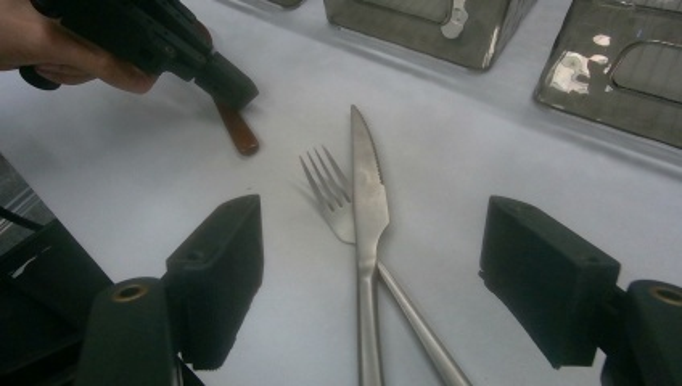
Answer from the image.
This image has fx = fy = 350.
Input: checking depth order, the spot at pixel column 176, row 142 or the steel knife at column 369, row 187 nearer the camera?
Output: steel knife at column 369, row 187
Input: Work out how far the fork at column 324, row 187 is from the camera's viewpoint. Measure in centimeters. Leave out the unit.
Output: 23.0
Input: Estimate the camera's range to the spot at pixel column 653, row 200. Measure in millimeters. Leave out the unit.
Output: 195
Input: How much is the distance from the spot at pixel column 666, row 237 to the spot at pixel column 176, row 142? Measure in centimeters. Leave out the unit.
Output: 31.8
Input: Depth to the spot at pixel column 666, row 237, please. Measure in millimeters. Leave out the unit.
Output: 185
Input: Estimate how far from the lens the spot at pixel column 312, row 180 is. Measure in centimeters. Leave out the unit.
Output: 23.3
